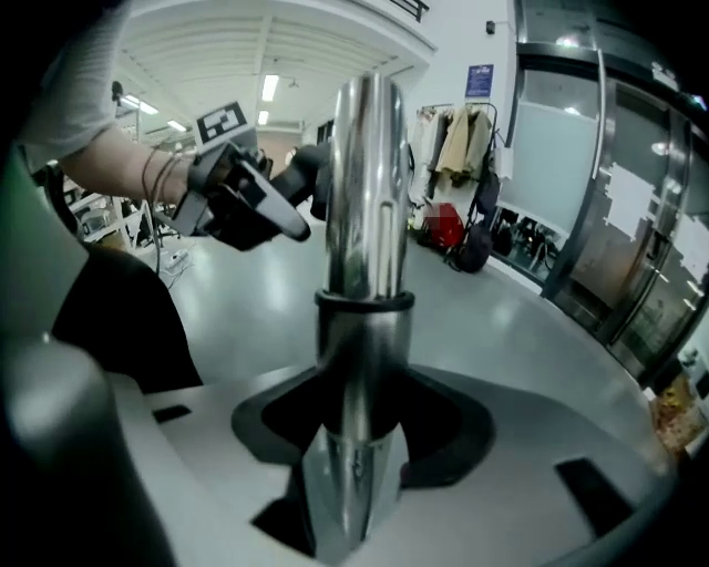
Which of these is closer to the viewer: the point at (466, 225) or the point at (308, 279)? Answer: The point at (308, 279) is closer.
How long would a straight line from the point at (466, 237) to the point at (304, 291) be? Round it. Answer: Looks like 1.5 m.
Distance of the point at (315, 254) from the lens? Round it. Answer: 1.3 m.
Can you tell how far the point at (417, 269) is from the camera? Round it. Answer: It's roughly 1.3 m from the lens.
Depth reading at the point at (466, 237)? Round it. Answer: 1.4 m, roughly.
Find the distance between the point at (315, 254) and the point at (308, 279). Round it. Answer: Somewhere around 0.4 m.
